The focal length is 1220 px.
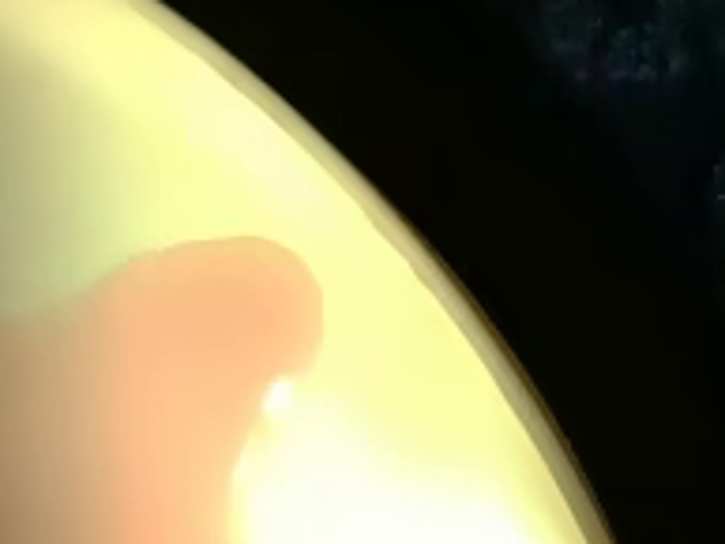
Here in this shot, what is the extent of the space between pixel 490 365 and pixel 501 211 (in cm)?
1.4

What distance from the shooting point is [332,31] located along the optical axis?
119 millimetres

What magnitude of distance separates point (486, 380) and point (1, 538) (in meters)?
0.06

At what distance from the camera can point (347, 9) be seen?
11.8 centimetres

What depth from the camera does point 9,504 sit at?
0.14m

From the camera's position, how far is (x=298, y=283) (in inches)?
4.86

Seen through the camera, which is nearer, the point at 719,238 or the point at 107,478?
the point at 719,238

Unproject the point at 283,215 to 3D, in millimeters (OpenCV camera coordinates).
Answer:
(-7, -5, 123)

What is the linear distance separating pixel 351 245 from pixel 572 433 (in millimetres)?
28

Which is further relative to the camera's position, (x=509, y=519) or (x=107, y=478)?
(x=107, y=478)

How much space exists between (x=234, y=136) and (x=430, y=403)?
3.2cm

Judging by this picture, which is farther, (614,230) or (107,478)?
(107,478)

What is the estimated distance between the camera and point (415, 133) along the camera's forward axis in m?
0.12

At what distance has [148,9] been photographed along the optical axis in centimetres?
12.7

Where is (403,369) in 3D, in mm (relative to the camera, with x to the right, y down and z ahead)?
(4, 9, 119)

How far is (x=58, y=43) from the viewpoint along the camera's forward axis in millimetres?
132

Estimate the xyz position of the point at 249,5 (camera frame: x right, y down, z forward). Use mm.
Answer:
(-9, -25, 123)

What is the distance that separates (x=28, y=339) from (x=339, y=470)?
0.04m

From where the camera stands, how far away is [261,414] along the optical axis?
12.7 centimetres

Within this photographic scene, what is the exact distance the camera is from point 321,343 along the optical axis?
123mm
